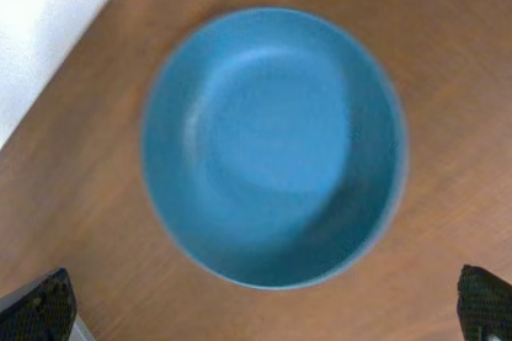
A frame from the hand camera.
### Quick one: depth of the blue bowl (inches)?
12.9

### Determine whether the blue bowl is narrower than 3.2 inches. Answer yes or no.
No.

